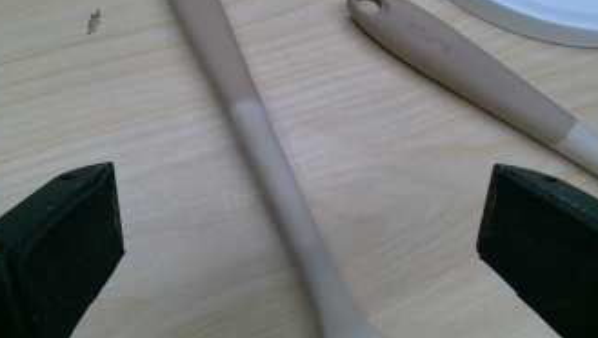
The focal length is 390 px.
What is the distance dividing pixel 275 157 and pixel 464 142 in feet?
0.30

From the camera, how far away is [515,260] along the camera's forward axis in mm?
91

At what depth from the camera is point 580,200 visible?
0.08m

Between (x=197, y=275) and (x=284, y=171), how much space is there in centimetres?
5.4

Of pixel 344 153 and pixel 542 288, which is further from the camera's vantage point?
pixel 344 153

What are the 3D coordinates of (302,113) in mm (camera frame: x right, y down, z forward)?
(1, -26, 187)

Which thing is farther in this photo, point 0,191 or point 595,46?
point 595,46

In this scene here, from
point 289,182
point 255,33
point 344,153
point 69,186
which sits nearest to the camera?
point 69,186

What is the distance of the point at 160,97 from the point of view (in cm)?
18.4

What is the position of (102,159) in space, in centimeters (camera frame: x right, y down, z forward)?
(-8.8, -0.4, 17.0)

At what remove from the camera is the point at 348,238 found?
6.51 inches

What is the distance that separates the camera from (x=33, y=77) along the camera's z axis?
18.2 centimetres

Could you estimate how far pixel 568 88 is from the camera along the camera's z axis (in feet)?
0.67

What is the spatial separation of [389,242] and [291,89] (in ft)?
0.28

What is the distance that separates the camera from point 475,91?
18.8cm

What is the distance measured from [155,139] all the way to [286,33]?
0.09 m

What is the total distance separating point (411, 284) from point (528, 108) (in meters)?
0.10

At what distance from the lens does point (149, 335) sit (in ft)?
0.47

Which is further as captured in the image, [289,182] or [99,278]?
[289,182]

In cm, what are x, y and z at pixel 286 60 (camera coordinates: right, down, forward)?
(-0.7, -5.4, 19.7)

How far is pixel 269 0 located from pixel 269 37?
0.94 inches

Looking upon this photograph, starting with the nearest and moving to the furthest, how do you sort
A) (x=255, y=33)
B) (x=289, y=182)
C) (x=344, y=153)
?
1. (x=289, y=182)
2. (x=344, y=153)
3. (x=255, y=33)

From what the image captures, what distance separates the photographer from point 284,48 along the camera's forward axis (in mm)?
200
